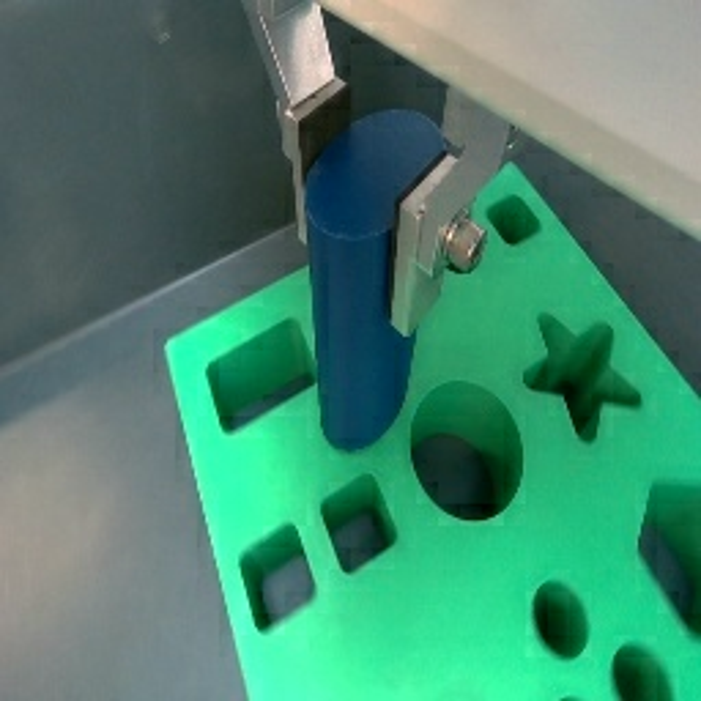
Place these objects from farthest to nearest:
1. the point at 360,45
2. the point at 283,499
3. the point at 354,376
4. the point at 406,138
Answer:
the point at 360,45
the point at 283,499
the point at 354,376
the point at 406,138

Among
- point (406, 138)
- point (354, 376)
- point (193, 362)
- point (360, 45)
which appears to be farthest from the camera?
point (360, 45)

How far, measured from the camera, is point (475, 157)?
9.8cm

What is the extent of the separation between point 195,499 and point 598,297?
245 millimetres

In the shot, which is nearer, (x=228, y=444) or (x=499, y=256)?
(x=228, y=444)

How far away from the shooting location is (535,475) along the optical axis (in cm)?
19.8

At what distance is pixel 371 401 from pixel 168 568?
0.142 metres

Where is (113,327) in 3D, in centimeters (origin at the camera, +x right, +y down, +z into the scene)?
(-16.0, -1.2, 29.6)

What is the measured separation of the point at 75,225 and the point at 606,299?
0.313 metres

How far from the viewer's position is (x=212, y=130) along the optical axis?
0.266m

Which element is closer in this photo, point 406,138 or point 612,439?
point 406,138

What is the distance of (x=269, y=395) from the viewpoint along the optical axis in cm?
27.0

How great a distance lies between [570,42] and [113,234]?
0.277 m

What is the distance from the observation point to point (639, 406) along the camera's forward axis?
21.3cm

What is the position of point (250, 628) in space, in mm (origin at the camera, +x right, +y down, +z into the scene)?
(-38, 86, 176)

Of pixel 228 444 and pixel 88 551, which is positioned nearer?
pixel 228 444

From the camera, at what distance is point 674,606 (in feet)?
0.711

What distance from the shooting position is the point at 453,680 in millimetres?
166

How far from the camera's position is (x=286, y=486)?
0.655ft

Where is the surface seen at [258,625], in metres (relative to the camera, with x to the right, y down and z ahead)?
(-0.036, 0.090, 0.184)

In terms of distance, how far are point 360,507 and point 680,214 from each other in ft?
0.615

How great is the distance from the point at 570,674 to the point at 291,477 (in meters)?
0.129

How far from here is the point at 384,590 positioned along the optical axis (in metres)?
0.180
